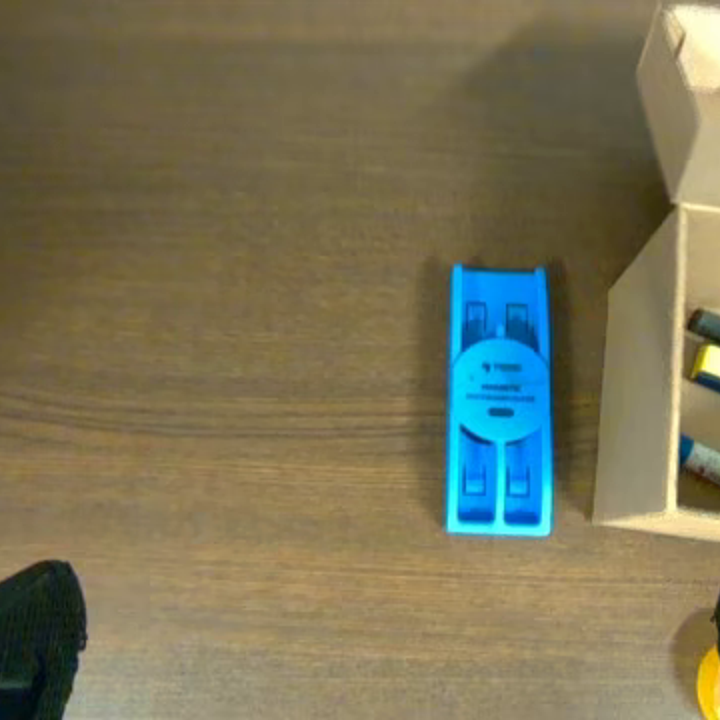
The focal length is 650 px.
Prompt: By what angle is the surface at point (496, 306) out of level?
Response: ~9 degrees

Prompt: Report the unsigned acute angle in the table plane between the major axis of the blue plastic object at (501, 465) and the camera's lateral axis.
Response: ~87 degrees

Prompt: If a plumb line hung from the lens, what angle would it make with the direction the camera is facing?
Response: ~17 degrees

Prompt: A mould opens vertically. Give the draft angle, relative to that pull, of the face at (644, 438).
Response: ~1 degree

